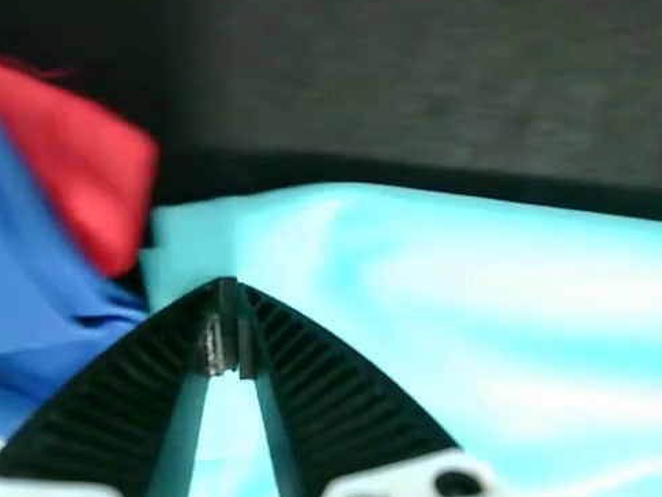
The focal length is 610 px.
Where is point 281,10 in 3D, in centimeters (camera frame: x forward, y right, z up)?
(12.6, -1.0, 5.0)

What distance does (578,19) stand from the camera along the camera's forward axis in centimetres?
12.9

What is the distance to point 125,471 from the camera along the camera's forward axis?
8.1 centimetres

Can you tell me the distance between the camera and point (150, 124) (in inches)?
5.30

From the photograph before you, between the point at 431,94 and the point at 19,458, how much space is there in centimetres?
10.2

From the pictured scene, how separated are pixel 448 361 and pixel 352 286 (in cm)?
3.2

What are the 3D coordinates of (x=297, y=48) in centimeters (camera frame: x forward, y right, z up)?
(13.0, -0.7, 4.3)

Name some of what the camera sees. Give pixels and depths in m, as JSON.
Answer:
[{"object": "teal shirt", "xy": [480, 331], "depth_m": 0.150}]

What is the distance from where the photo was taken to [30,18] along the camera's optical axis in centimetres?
12.5

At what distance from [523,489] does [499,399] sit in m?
0.03

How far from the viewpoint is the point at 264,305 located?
124mm

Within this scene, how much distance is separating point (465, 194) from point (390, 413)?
0.213 ft

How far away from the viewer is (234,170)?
14.0 centimetres

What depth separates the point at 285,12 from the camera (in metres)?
0.13

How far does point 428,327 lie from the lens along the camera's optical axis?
0.15 m
